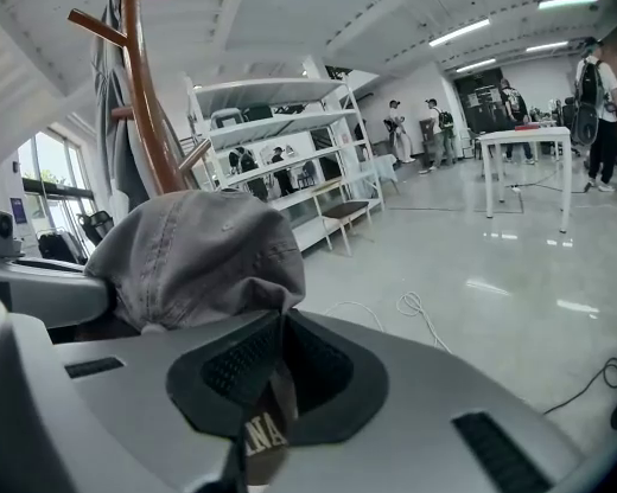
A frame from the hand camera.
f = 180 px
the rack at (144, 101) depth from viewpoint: 0.11 m.
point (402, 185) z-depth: 3.40 m.
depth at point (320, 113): 1.67 m.
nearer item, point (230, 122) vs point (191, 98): Point (191, 98).
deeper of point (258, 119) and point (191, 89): Point (258, 119).
